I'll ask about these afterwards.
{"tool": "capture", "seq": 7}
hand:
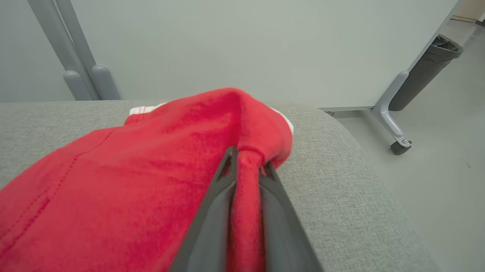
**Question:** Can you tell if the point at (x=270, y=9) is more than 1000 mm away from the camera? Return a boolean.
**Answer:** false

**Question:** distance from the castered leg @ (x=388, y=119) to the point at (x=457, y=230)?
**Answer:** 386 mm

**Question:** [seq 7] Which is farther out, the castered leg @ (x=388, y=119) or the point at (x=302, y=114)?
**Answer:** Looks like the castered leg @ (x=388, y=119).

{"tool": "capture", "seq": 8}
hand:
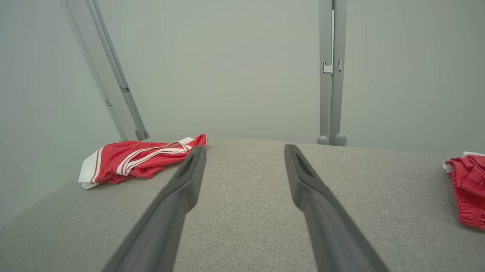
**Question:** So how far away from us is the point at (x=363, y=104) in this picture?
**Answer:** Estimated at 639 mm.

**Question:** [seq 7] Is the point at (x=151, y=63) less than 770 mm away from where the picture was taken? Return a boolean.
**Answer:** true

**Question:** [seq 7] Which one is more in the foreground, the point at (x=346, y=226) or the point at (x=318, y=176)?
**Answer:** That would be the point at (x=346, y=226).

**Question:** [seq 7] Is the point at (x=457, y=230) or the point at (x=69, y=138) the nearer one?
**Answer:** That would be the point at (x=69, y=138).

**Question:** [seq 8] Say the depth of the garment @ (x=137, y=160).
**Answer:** About 433 mm from the camera.

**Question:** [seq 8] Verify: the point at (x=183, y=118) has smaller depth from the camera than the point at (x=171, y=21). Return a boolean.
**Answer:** false

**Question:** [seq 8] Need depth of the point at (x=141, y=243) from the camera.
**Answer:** 56 mm from the camera.

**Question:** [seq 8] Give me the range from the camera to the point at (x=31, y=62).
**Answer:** Around 685 mm.

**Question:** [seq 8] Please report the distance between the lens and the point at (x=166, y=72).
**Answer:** Roughly 889 mm from the viewpoint.

